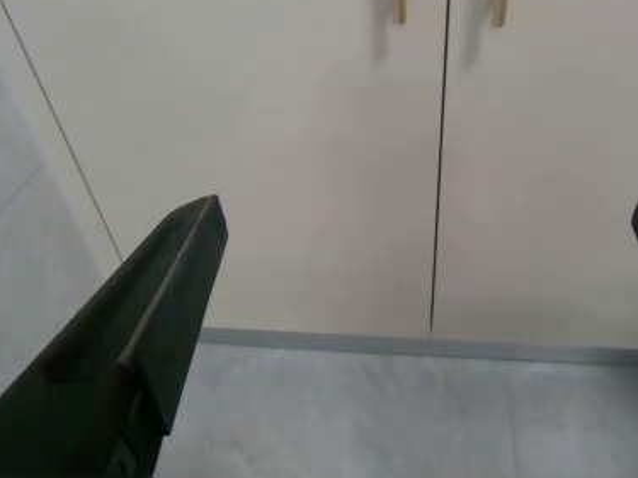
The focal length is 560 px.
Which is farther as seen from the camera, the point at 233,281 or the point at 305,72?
the point at 233,281

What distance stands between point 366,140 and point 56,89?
0.320 m

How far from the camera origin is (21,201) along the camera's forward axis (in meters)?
0.630

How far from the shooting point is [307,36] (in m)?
0.500

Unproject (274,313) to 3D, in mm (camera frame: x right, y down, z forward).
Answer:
(-60, 104, 775)

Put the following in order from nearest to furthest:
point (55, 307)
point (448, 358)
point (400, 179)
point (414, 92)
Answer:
point (414, 92)
point (400, 179)
point (55, 307)
point (448, 358)

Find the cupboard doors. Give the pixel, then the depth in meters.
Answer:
(444, 96), 0.513 meters

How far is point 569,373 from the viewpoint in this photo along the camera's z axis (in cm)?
79.7

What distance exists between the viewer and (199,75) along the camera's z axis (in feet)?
1.799

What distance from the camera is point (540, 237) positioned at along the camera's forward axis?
23.84 inches

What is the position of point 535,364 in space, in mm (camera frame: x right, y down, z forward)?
(334, 196, 813)

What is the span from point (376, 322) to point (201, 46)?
0.418 m

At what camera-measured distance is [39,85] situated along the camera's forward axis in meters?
0.594

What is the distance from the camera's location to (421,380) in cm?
82.2

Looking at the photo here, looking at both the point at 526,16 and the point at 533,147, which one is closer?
the point at 526,16

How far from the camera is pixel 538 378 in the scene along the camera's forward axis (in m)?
0.800

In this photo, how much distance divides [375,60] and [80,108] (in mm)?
315

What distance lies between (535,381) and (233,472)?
45.6 centimetres
